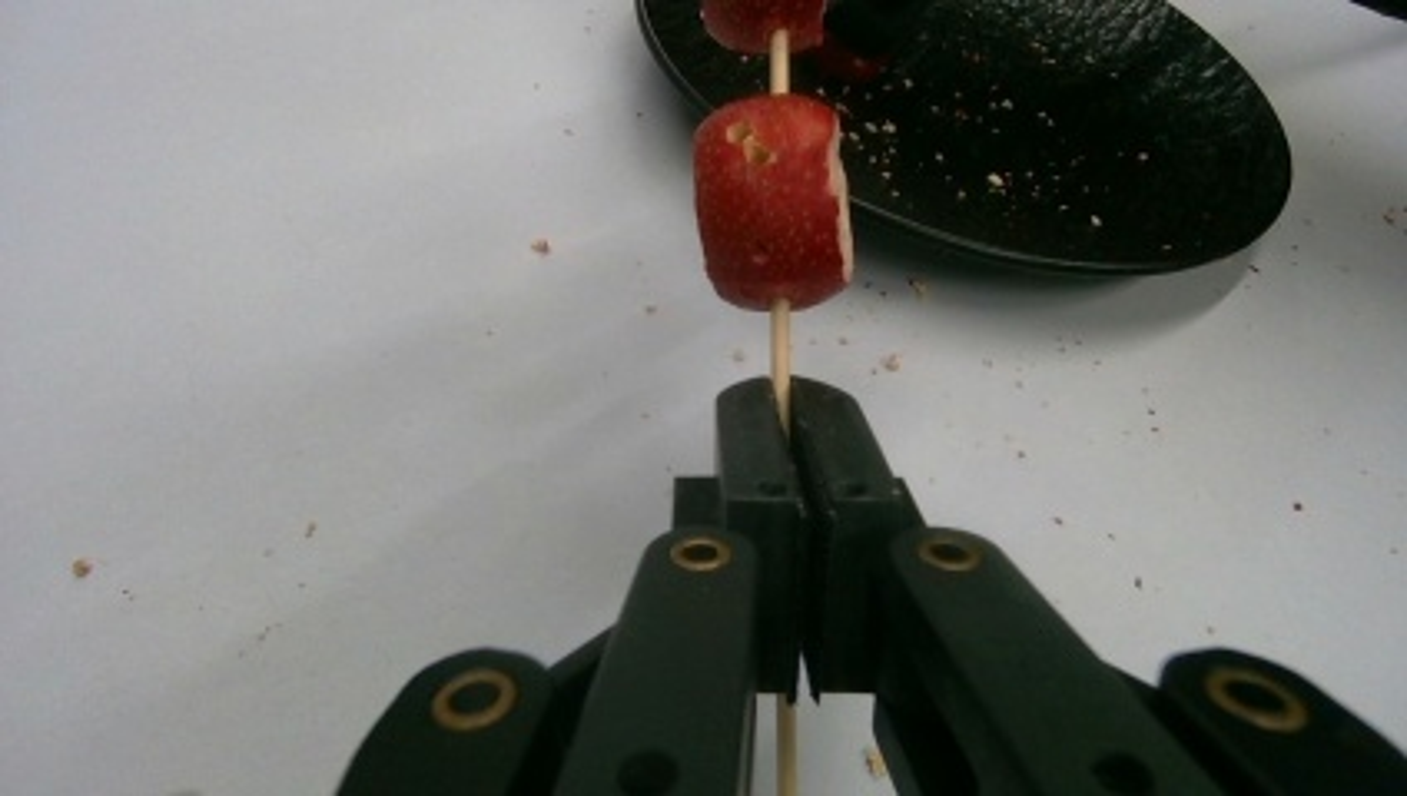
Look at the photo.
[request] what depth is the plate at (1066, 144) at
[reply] 22.5cm
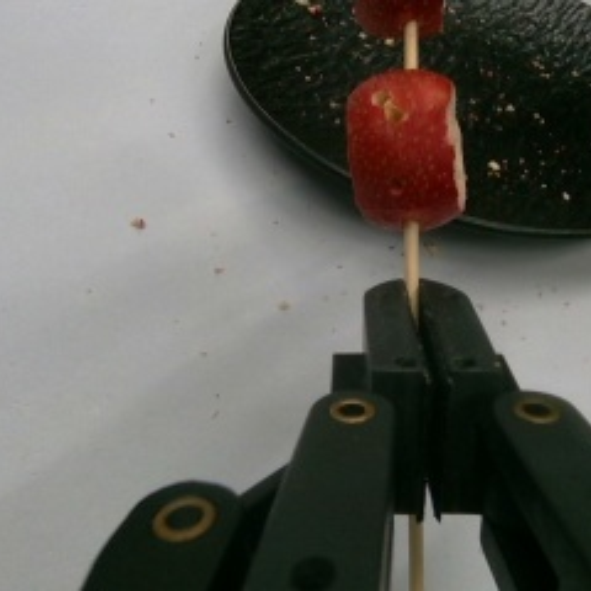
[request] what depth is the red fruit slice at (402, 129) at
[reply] 8.1cm
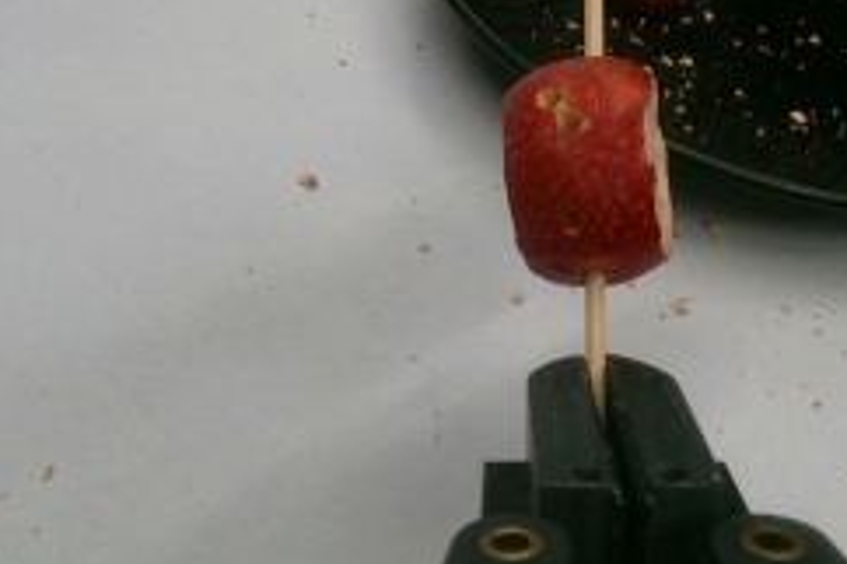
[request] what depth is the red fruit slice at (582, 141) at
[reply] 8.5cm
